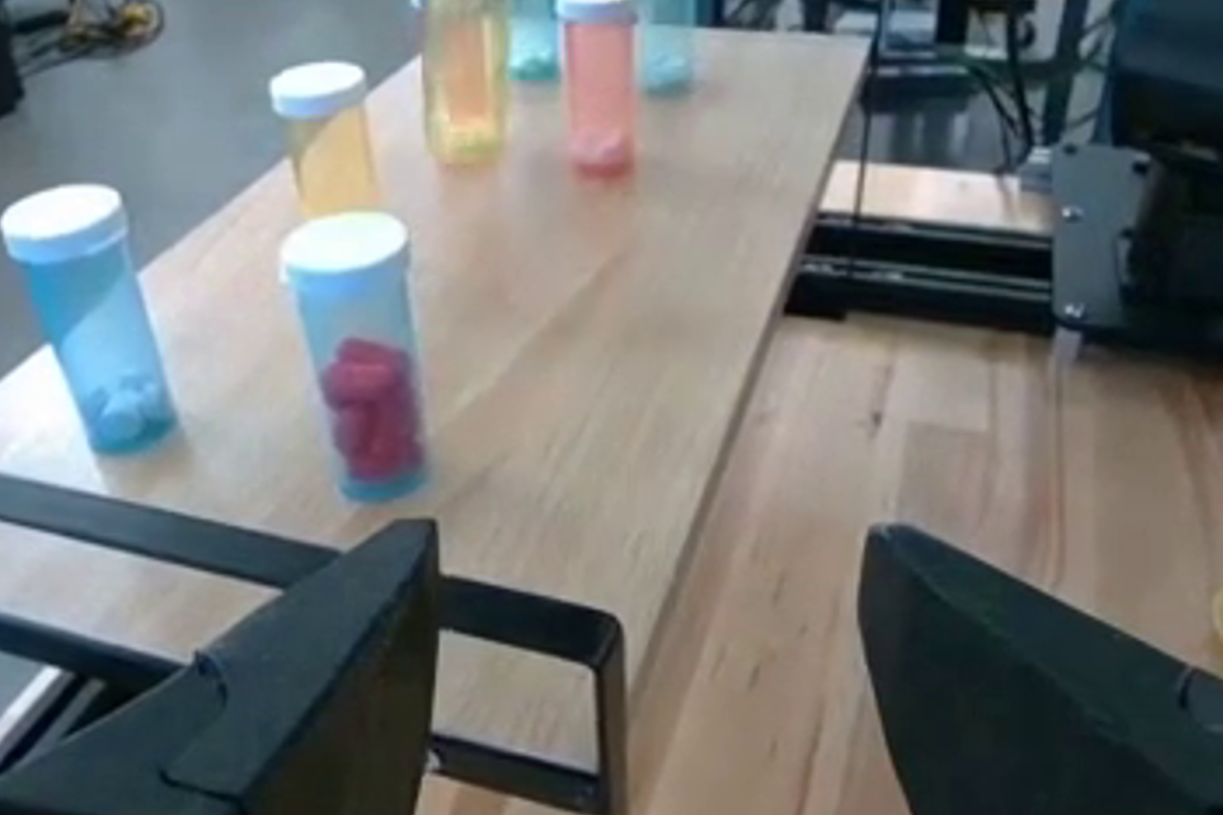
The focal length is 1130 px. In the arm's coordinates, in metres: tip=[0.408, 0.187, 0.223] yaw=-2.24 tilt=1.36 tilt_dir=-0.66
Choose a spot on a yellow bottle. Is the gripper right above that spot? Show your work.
Yellow bottle: at (447, 12)
Going straight down, the gripper lands: below the image
Error right in the image: about -0.052 m
Error up in the image: about 0.309 m
Image right, in the arm's axes = (cos(yaw), sin(yaw)) = (cos(-2.24), sin(-2.24)) = (-0.620, -0.784)
Image up, in the arm's axes = (-sin(yaw), cos(yaw)) = (0.784, -0.620)
Move = error right * image right + error up * image up = -0.052 * (-0.620, -0.784) + 0.309 * (0.784, -0.620) = (0.274, -0.151) m
Target = tip + move = (0.408, 0.187) + (0.274, -0.151) = (0.682, 0.036) m
Distance to move = sqrt(0.274^2 + (-0.151)^2) = 0.313 m
Lined up (within 0.02 m)? 0.313 >= 0.02, so no
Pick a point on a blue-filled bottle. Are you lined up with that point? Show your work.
Blue-filled bottle: at (60, 221)
Going straight down, the gripper lands: below the image
Error right in the image: about -0.122 m
Error up in the image: about 0.145 m
Image right, in the arm's axes = (cos(yaw), sin(yaw)) = (cos(-2.24), sin(-2.24)) = (-0.620, -0.784)
Image up, in the arm's axes = (-sin(yaw), cos(yaw)) = (0.784, -0.620)
Move = error right * image right + error up * image up = -0.122 * (-0.620, -0.784) + 0.145 * (0.784, -0.620) = (0.189, 0.006) m
Target = tip + move = (0.408, 0.187) + (0.189, 0.006) = (0.597, 0.193) m
Distance to move = sqrt(0.189^2 + 0.006^2) = 0.189 m
Lined up (within 0.02 m)? 0.189 >= 0.02, so no
